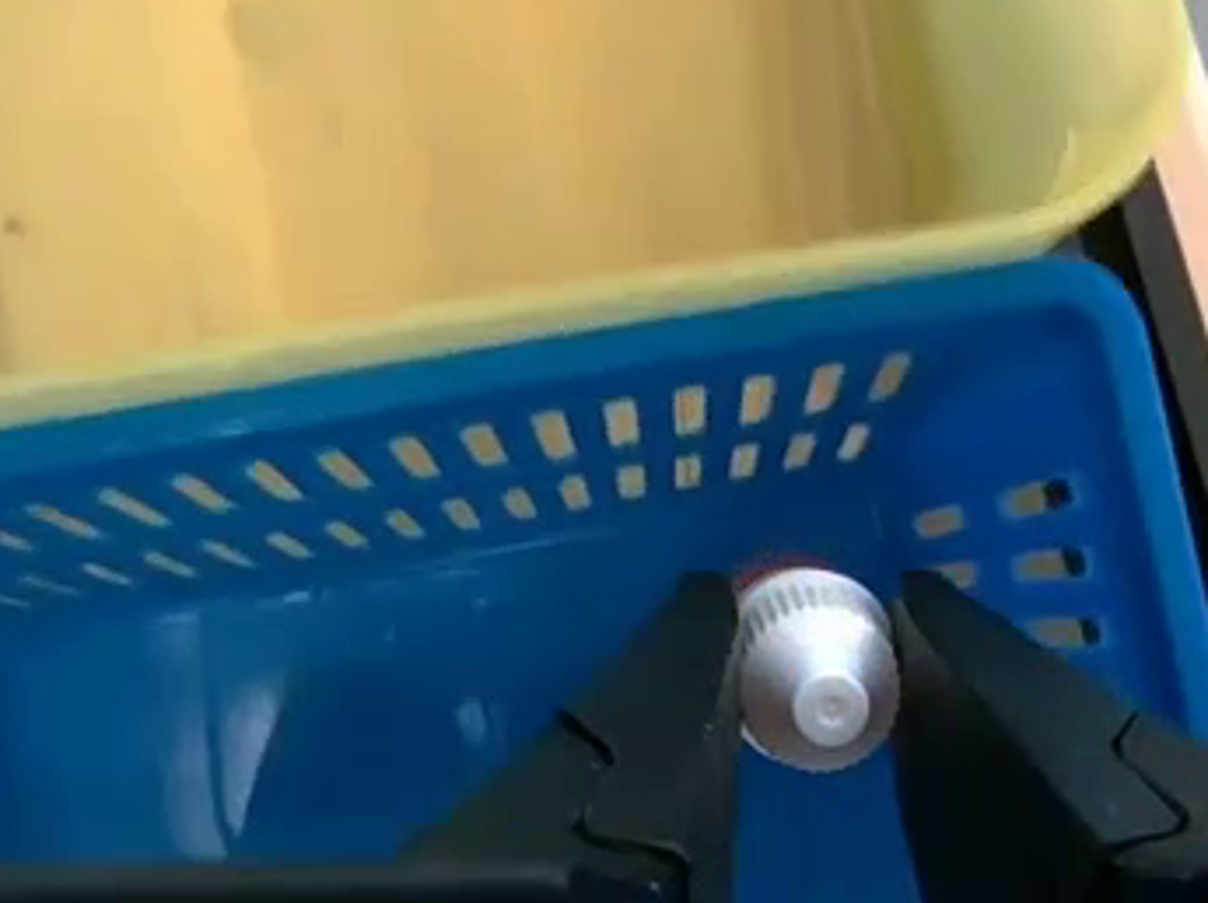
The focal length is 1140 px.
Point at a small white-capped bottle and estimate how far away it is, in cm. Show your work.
Pixel: (807, 673)
Opposite edges: (817, 568), (817, 771)
Apparent span = 771 - 568 = 203 px
Real span ~ 1.8 cm
Distance from the camera = focal length * real span / apparent span = 1140 * 1.8 / 203 = 10.1 cm
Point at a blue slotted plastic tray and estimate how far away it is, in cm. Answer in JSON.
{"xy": [138, 687], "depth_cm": 14.6}
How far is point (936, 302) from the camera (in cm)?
10.2
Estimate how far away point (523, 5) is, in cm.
16.4
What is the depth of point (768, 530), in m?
0.15
